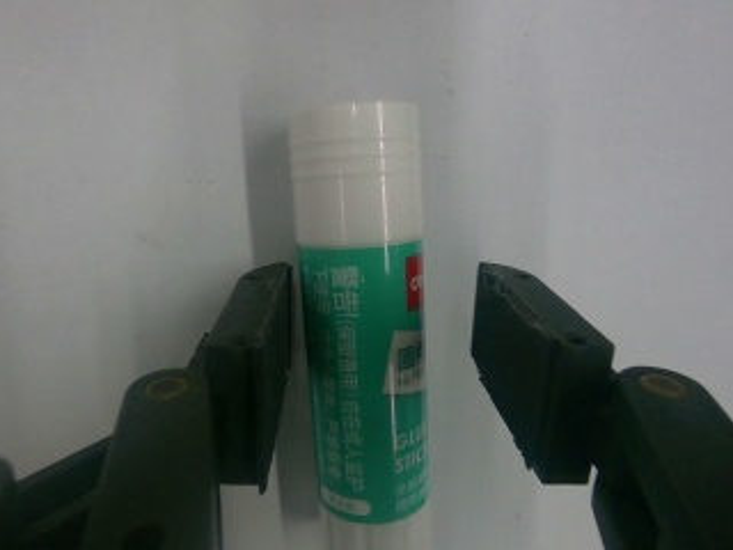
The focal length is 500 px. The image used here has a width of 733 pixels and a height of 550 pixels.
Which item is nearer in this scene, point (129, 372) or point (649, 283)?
point (129, 372)

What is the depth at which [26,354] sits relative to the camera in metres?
0.091

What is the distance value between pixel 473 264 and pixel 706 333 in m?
0.099

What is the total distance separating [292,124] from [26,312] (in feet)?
0.202

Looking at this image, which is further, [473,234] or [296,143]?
[473,234]

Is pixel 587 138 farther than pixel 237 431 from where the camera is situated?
Yes

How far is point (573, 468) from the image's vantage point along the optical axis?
78mm

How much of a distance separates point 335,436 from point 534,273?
0.072 meters

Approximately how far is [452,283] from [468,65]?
0.172ft

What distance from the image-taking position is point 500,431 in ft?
0.472

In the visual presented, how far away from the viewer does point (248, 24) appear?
0.097 m

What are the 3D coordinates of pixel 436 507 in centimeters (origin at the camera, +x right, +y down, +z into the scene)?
(1.9, 6.5, 14.0)

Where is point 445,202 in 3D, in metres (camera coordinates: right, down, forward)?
(0.019, -0.018, 0.123)

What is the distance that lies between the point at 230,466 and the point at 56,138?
66 millimetres

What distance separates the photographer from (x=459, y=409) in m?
0.136

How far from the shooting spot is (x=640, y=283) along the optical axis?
155 mm

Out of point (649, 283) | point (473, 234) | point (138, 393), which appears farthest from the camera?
point (649, 283)

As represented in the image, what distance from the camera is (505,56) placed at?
12.2 centimetres

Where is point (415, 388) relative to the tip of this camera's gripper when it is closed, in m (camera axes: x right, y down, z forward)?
(0.006, 0.014, -0.023)

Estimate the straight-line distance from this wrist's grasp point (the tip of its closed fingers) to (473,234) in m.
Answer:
0.033

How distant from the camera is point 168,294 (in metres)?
0.100

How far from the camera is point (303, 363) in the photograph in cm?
10.0

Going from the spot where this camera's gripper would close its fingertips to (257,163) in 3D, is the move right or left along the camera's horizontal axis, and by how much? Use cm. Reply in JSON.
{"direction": "left", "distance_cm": 2.5}

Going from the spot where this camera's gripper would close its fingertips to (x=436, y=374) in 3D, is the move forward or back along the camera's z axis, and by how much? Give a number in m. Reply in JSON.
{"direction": "forward", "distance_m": 0.019}

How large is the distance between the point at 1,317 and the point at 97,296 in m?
0.017

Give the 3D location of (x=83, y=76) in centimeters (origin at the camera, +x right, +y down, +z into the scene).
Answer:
(-5.1, -3.6, 8.7)

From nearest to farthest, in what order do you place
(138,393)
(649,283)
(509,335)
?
1. (138,393)
2. (509,335)
3. (649,283)
